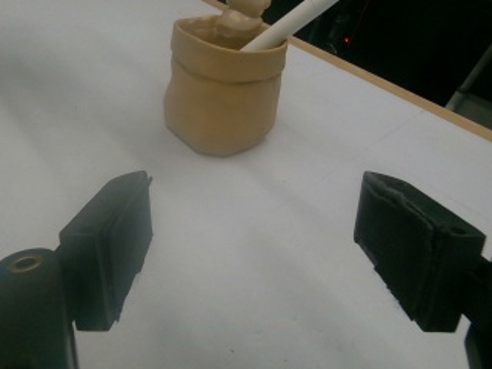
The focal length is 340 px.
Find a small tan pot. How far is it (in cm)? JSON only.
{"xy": [222, 96], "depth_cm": 20.9}
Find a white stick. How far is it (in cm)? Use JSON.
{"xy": [294, 25], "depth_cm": 20.9}
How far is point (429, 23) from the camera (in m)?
1.405
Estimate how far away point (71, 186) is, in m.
0.194
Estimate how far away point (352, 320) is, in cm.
16.3
